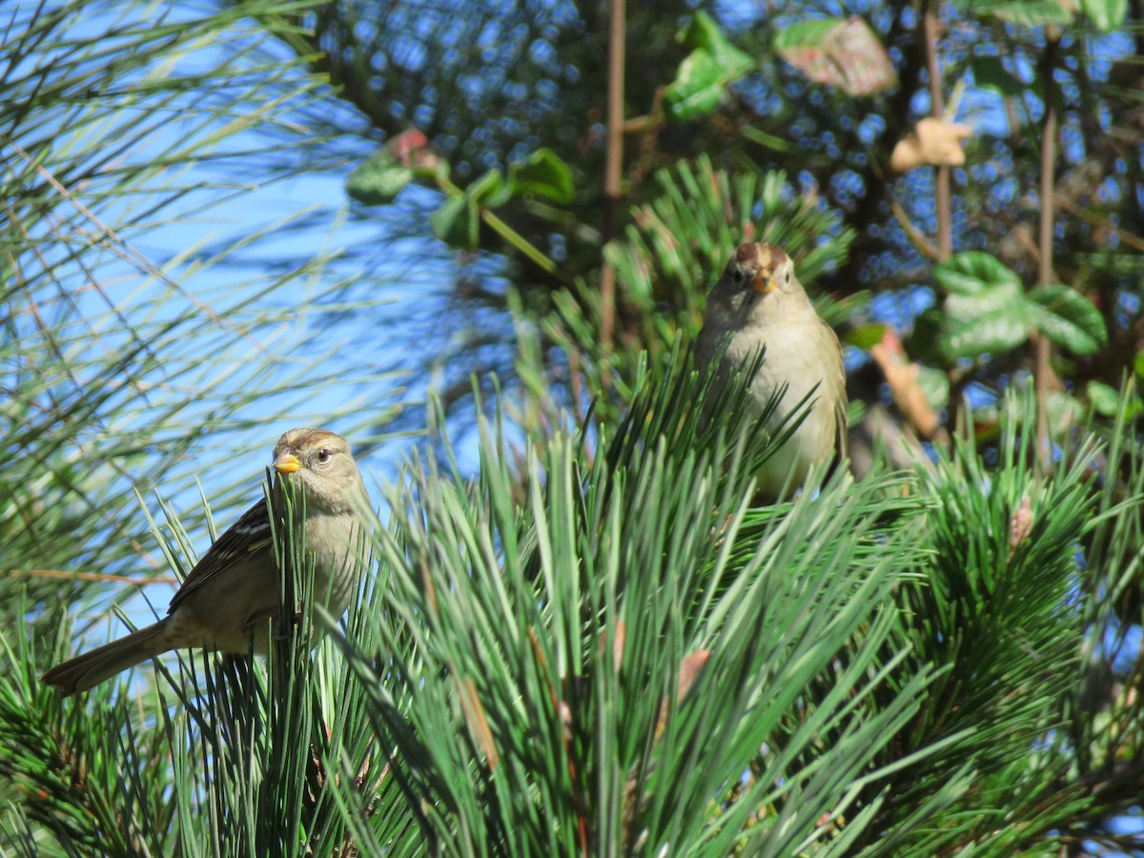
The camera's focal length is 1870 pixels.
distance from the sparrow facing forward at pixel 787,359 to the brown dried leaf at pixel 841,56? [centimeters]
14
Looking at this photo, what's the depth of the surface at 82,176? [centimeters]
60
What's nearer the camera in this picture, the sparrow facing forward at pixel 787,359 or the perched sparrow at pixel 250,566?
perched sparrow
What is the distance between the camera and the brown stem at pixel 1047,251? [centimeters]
75
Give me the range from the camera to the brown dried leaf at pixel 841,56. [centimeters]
77
